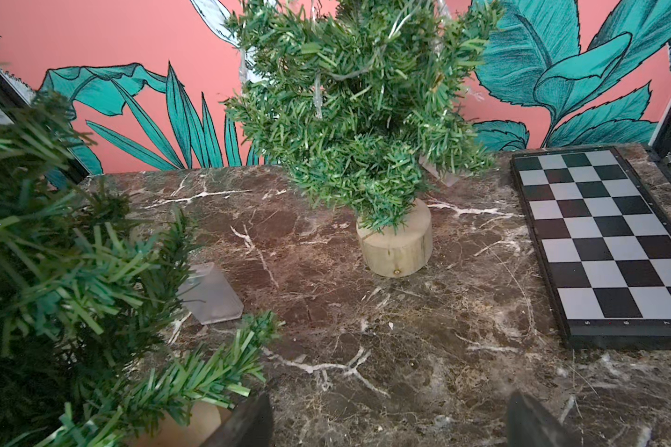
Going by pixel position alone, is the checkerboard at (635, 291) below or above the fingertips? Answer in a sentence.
In the camera image, the checkerboard at (635, 291) is above the fingertips.
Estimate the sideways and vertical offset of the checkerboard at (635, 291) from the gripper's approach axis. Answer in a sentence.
Shift 23.9cm right and 9.2cm down.
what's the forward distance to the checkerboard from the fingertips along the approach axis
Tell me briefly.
Approx. 18.5cm.
